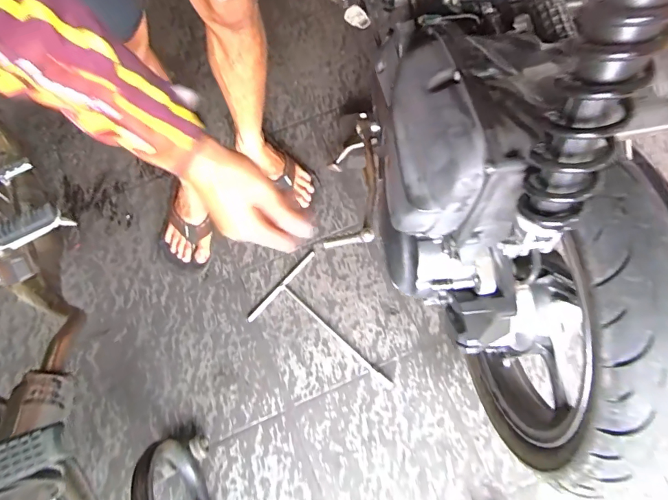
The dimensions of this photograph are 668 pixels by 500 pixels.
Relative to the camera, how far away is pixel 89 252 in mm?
887

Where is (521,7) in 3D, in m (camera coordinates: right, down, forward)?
(0.247, -0.320, 0.538)

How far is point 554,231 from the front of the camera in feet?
1.18

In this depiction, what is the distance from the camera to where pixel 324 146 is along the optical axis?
3.112ft

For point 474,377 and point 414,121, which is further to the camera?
point 474,377

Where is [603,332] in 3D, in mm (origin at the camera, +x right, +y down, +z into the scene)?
(243, 74, 367)

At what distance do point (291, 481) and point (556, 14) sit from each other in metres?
0.84

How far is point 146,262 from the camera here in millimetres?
874

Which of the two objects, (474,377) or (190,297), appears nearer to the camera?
(474,377)

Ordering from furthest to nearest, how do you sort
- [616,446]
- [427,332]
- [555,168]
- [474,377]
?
[427,332] > [474,377] > [616,446] > [555,168]

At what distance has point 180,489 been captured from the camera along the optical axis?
2.490ft

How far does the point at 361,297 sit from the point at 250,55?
496 millimetres

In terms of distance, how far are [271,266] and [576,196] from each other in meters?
0.65

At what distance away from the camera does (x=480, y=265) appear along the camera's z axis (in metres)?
0.51

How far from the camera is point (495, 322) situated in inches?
20.32

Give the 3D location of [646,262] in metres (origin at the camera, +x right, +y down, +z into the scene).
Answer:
(0.270, 0.010, 0.352)

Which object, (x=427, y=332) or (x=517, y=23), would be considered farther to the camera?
(x=427, y=332)

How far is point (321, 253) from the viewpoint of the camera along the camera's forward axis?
88.4 centimetres

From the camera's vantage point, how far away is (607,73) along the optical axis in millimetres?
264

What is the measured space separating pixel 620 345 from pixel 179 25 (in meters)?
1.17

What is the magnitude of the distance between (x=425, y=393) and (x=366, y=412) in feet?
0.40

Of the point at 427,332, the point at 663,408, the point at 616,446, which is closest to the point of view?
the point at 663,408

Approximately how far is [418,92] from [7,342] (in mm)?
925
